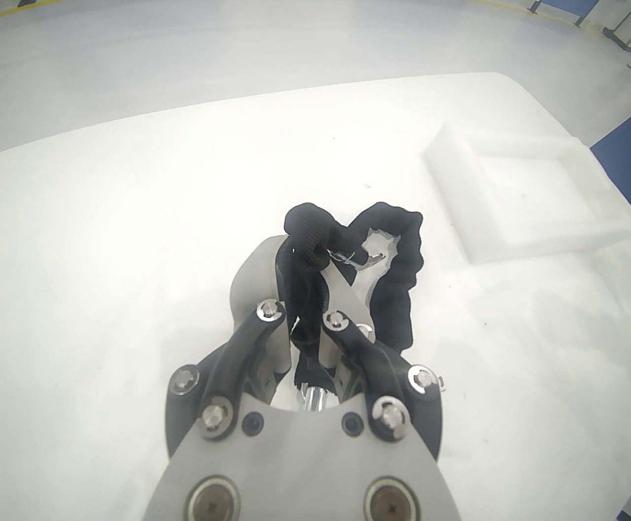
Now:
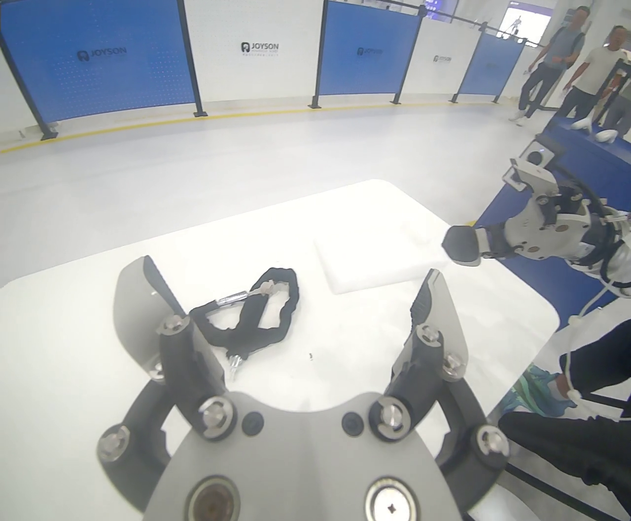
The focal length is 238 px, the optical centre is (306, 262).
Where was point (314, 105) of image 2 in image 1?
out of view
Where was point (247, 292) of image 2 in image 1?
hidden
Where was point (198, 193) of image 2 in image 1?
[207, 77]
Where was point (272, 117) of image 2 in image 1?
out of view
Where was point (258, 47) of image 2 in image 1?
out of view
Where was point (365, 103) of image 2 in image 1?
out of view
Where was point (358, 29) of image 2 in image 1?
out of view
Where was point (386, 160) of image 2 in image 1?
[450, 64]
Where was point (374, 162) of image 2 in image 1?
[436, 64]
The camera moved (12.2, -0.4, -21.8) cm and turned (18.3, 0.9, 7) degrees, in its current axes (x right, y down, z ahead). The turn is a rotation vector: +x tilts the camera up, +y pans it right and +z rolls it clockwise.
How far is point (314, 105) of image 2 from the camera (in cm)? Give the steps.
Same point in image 1: out of view, so can't triangulate
Depth by eye ≈ 322.7 cm
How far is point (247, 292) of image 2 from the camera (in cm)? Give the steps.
Same point in image 1: hidden, so can't triangulate
Depth by eye ≈ 44.3 cm
